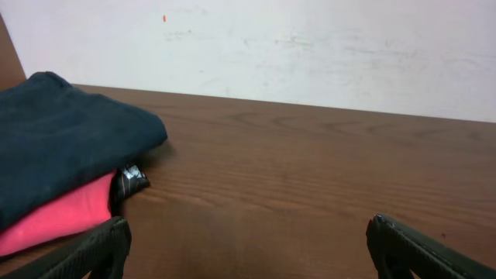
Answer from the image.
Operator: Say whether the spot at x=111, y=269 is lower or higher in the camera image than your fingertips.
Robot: lower
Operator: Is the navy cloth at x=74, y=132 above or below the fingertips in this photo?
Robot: above
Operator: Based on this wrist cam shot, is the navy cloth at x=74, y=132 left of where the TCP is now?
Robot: yep
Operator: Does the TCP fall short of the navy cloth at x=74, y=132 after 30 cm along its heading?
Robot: nope
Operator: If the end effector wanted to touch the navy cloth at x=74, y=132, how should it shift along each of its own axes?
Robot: left 20.0 cm, down 4.6 cm and forward 18.8 cm
